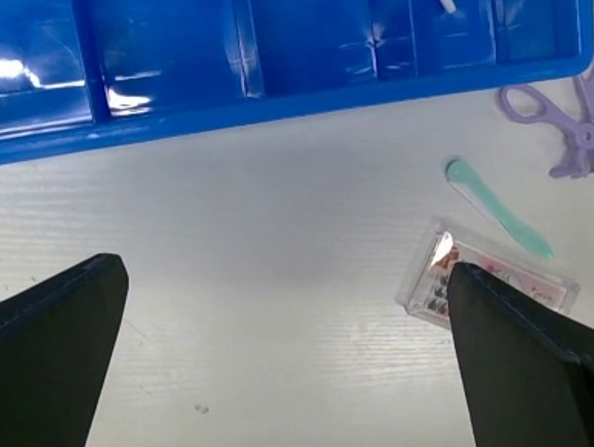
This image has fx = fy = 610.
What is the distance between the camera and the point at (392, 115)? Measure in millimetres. 378 mm
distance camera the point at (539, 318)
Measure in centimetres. 10.3 cm
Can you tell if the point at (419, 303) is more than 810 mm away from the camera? no
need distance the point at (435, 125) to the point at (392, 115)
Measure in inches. 1.2 in
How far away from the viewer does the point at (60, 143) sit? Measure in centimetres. 26.5 cm
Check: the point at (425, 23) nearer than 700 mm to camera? yes
